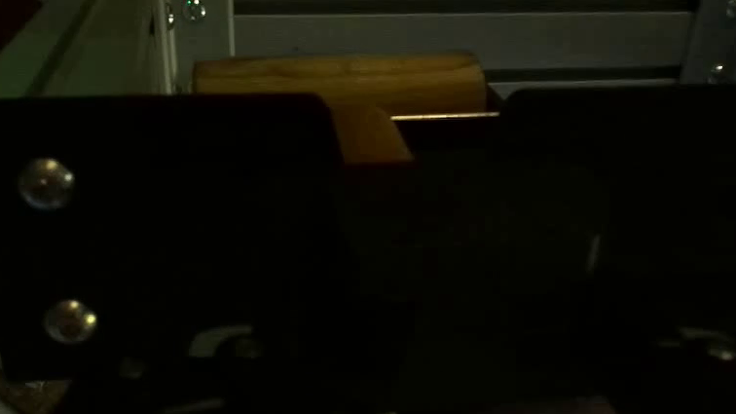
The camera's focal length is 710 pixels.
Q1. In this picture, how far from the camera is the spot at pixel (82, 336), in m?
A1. Around 0.185 m

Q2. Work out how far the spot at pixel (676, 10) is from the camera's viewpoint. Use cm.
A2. Around 44.4 cm

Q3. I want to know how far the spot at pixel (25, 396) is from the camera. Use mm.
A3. Around 474 mm

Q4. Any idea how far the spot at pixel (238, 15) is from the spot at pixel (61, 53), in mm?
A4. Around 184 mm

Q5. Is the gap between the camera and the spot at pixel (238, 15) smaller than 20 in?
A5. Yes

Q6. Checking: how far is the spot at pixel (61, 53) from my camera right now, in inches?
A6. Around 8.2 in

